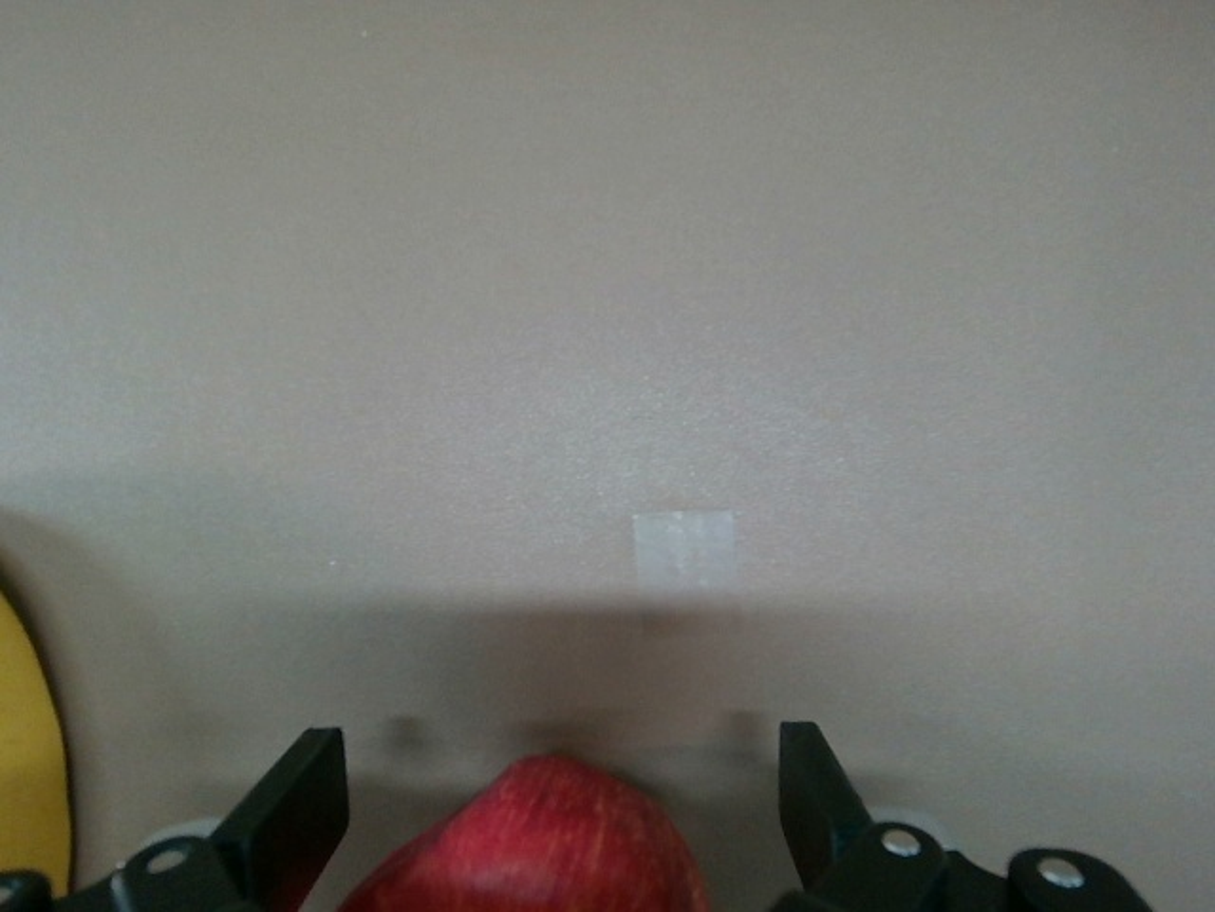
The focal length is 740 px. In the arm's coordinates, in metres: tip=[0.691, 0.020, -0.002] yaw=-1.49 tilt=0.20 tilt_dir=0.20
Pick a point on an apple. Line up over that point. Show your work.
Apple: pixel (542, 846)
Where the gripper would land: (567, 742)
Gap right in the picture: about -0.002 m
Gap up in the picture: about -0.009 m
Picture right, in the arm's axes = (cos(yaw), sin(yaw)) = (cos(-1.49), sin(-1.49)) = (0.081, -0.997)
Picture up, in the arm's axes = (-sin(yaw), cos(yaw)) = (0.997, 0.081)
Move = gap right * picture right + gap up * picture up = -0.002 * (0.081, -0.997) + (-0.009) * (0.997, 0.081) = (-0.009, 0.001) m
Goal = tip + move = (0.691, 0.020) + (-0.009, 0.001) = (0.682, 0.021) m
Distance to move = sqrt((-0.009)^2 + 0.001^2) = 0.009 m
Lined up already (within 0.02 m)? 0.009 < 0.02, so yes
